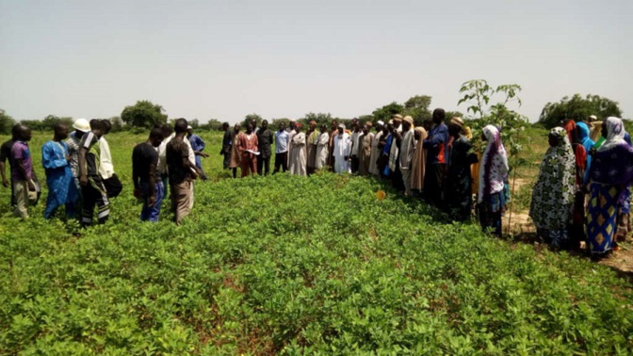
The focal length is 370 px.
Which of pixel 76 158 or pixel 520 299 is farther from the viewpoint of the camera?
pixel 76 158

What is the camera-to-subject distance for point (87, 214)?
6.35 m

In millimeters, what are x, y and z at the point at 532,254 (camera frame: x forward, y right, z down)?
(4715, 2730, 969)

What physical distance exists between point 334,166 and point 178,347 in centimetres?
991

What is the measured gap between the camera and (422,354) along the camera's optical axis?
105 inches

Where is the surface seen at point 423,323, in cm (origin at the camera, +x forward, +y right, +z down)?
(304, 87, 119)

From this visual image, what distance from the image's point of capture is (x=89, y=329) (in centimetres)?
318

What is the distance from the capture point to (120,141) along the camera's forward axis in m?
36.5

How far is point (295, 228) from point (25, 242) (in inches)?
149

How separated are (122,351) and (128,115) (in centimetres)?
7672

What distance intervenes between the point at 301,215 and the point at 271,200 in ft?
6.27

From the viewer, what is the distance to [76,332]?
3082 millimetres

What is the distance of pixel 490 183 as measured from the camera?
6.27 meters

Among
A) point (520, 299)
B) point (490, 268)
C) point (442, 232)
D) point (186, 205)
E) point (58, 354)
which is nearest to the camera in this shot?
point (58, 354)

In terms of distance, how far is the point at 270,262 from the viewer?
4152 millimetres

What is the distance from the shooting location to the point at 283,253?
4.73 m

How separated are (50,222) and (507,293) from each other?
23.2 ft

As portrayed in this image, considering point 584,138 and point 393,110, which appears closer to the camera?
point 584,138

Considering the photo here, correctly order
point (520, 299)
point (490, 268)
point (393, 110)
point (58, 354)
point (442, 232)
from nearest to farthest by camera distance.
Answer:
point (58, 354)
point (520, 299)
point (490, 268)
point (442, 232)
point (393, 110)

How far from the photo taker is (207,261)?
443 centimetres

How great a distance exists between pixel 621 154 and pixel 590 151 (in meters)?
0.50

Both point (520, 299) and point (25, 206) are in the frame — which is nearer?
point (520, 299)

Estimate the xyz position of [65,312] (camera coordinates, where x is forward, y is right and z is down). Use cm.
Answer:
(341, -229, 123)
